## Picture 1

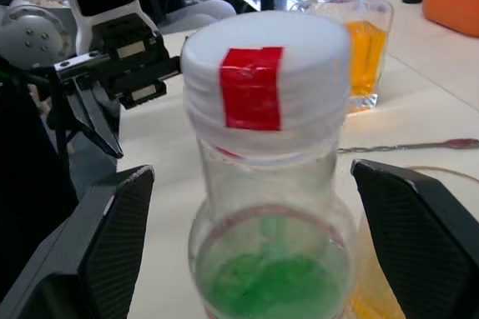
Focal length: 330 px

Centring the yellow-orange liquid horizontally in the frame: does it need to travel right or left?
Left

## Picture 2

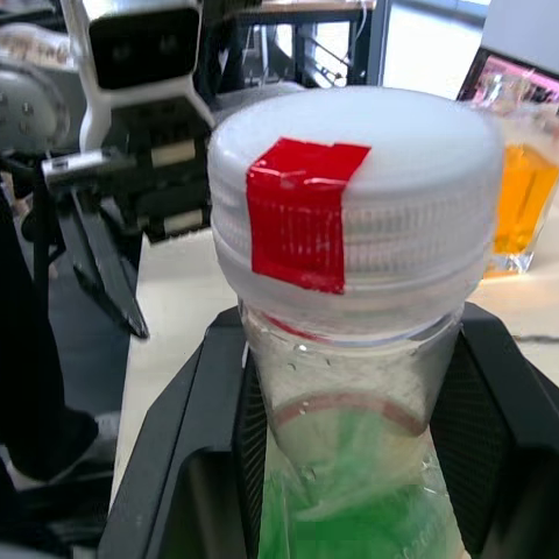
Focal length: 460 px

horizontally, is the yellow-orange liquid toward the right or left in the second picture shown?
Right

